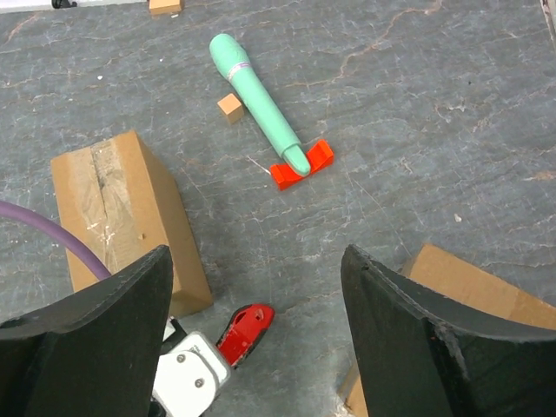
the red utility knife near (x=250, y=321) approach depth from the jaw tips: 7.7 centimeters
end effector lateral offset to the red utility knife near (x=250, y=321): 0.9 centimeters to the left
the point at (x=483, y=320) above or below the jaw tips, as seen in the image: below
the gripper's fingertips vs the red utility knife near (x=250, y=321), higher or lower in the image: higher
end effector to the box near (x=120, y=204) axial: 14.6 centimeters
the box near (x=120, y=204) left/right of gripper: left
